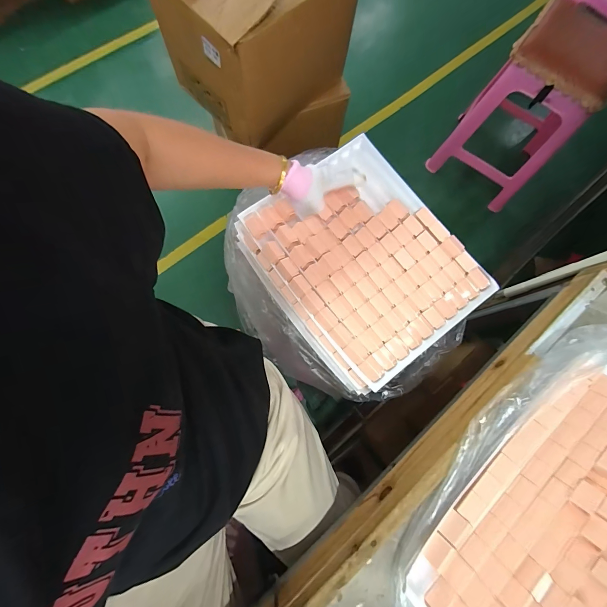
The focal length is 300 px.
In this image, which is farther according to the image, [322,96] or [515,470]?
[322,96]

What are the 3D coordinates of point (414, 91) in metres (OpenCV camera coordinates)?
(0.513, -0.975, 1.385)

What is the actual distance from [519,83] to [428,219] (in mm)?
708

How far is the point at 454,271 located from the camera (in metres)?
0.544

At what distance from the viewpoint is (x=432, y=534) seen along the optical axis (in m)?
0.351

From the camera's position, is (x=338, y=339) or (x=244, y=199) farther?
(x=244, y=199)

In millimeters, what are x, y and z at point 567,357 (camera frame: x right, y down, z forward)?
(341, 70, 389)

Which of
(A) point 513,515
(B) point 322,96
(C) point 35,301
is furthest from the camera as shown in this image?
(B) point 322,96

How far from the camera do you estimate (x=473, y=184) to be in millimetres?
1326

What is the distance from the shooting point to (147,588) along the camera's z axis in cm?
42.2

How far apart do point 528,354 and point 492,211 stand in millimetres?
1050

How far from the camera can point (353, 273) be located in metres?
0.534

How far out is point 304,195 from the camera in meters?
0.475

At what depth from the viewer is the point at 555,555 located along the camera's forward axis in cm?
34.7

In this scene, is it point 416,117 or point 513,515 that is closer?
point 513,515

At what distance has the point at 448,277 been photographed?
0.541 meters

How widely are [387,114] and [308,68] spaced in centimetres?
67.5

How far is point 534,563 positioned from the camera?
346mm

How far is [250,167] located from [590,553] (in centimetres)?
61.8

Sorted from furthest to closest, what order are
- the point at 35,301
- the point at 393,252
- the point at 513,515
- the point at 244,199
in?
1. the point at 244,199
2. the point at 393,252
3. the point at 513,515
4. the point at 35,301

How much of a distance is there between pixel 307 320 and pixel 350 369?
0.114 metres

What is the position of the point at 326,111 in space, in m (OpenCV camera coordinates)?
(0.074, -0.630, 0.988)

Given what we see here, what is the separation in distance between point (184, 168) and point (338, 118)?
2.788ft
